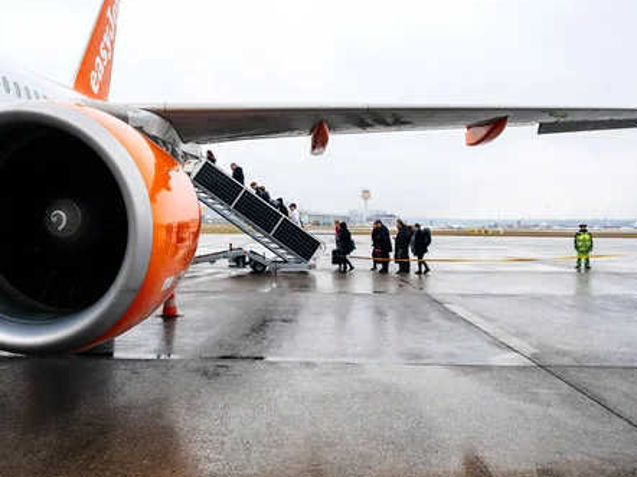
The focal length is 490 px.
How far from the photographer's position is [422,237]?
45.0 ft

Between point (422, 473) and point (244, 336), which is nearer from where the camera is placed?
point (422, 473)

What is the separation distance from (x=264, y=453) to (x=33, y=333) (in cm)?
142

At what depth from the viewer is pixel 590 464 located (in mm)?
2841

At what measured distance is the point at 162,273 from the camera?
8.62 ft

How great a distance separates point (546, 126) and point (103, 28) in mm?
9179

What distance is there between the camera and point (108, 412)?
3346 mm

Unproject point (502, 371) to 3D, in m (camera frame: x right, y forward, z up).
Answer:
(1.60, 4.54, -1.15)

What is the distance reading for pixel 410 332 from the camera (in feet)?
20.0

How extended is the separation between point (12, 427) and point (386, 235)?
11.9 metres

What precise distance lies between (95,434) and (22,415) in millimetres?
681

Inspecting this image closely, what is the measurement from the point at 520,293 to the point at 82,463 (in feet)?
28.3

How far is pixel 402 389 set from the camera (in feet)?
13.0

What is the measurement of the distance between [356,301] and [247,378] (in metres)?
4.37

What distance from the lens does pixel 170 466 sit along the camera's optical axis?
2.64 m

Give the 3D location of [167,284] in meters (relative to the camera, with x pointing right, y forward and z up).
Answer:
(-0.86, 2.77, -0.26)

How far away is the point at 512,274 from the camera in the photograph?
1312 cm

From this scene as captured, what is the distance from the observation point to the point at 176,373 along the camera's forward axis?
425 centimetres

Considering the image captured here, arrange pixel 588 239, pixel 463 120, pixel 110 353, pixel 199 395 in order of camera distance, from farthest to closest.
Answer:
pixel 588 239, pixel 463 120, pixel 110 353, pixel 199 395

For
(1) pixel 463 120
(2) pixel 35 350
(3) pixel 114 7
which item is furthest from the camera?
(3) pixel 114 7

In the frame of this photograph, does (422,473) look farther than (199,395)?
No

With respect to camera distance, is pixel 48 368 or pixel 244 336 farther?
pixel 244 336

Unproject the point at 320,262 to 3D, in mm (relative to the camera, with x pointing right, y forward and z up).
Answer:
(51, 17363, -835)
